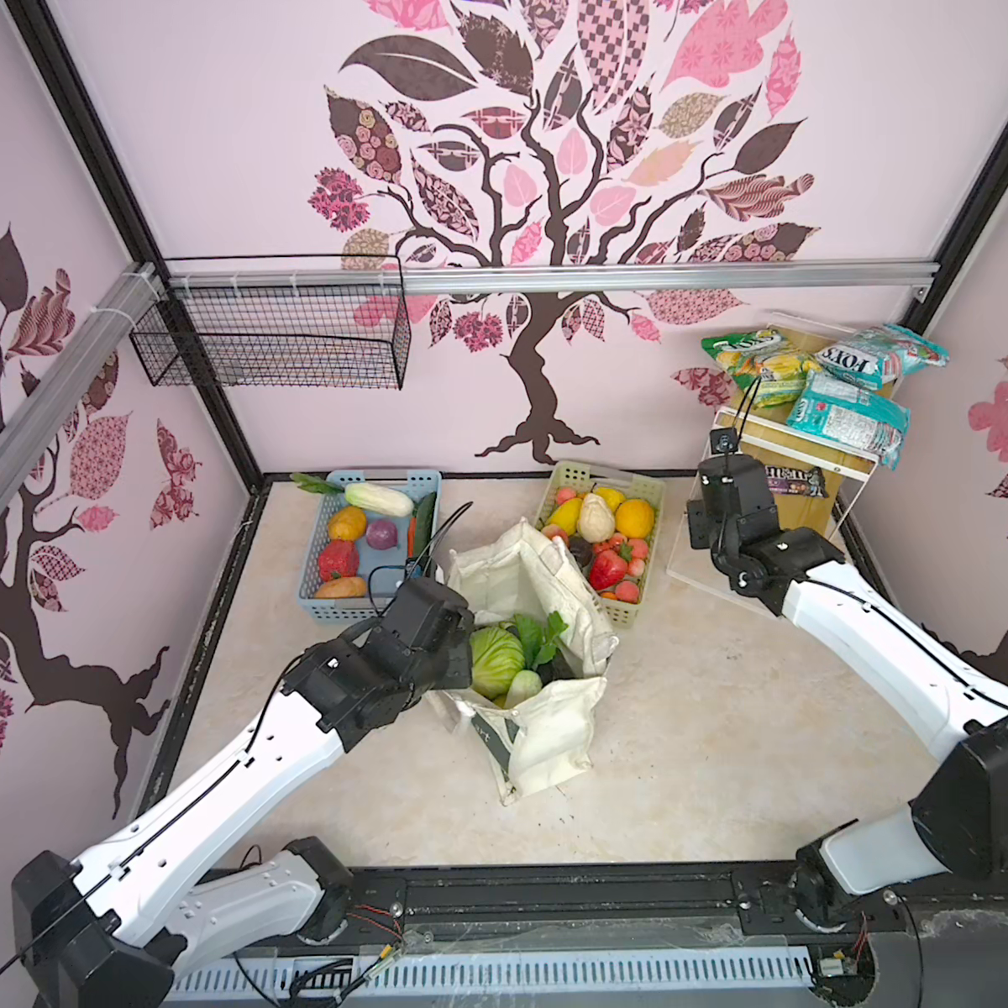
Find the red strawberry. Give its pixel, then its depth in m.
(608, 569), 1.037 m
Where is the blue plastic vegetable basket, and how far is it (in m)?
(369, 536), 1.094 m
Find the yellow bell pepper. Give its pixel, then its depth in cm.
(349, 523), 108.2 cm
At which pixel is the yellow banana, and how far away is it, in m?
(565, 516), 1.096 m
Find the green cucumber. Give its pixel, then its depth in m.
(423, 518), 1.070 m
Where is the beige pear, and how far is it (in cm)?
(596, 525), 105.1 cm
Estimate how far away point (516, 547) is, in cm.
85.6
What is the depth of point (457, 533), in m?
1.142
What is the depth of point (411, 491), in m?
1.156
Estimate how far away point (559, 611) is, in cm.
83.1
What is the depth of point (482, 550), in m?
0.814
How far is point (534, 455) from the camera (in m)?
1.249
